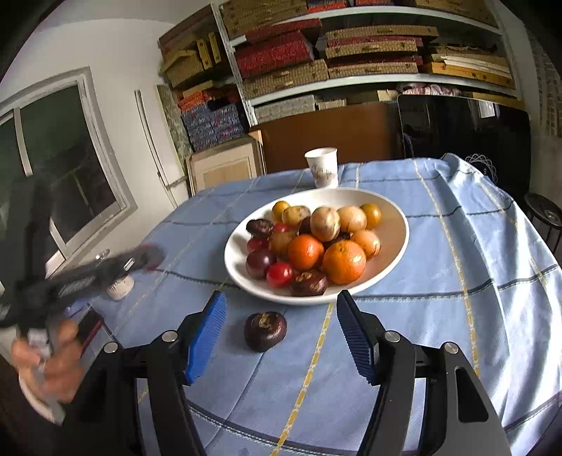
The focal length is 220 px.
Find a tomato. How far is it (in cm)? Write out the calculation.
Pixel: (280, 274)
Endpoints: (266, 274), (293, 274)
Apparent size = 293 - 266 = 27 px
Physical size ≈ 3.2 cm
Distance from the camera = focal length * physical size / apparent size = 220 * 3.2 / 27 = 26.1 cm
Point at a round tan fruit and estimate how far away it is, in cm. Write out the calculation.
Pixel: (325, 219)
Endpoints: (325, 206), (325, 241)
Apparent size = 241 - 206 = 35 px
Physical size ≈ 4.1 cm
Distance from the camera = focal length * physical size / apparent size = 220 * 4.1 / 35 = 25.8 cm
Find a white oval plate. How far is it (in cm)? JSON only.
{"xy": [393, 230], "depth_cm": 26.7}
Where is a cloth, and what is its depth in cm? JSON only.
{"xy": [463, 247], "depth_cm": 21.9}
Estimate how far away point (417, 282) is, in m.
0.212
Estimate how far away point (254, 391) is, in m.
0.163
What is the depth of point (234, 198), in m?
0.589
